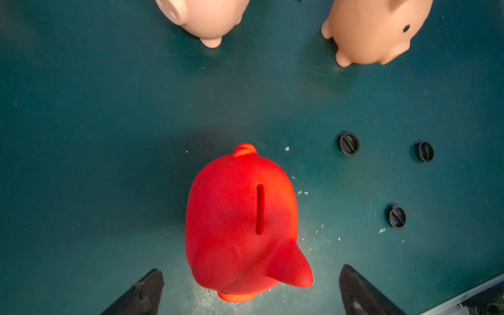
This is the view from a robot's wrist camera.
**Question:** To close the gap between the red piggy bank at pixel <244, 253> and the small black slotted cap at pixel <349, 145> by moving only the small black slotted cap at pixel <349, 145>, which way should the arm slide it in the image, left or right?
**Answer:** Left

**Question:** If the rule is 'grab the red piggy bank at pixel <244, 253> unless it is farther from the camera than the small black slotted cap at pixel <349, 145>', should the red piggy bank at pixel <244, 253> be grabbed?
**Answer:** Yes

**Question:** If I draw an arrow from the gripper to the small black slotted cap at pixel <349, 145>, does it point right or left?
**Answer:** Right

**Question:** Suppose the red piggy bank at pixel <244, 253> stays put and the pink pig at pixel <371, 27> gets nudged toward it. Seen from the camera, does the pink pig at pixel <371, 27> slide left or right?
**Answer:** Left

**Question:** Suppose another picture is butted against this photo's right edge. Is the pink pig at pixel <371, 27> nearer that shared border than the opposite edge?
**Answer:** Yes

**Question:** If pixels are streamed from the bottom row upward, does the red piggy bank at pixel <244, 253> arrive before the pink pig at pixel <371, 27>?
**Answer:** Yes

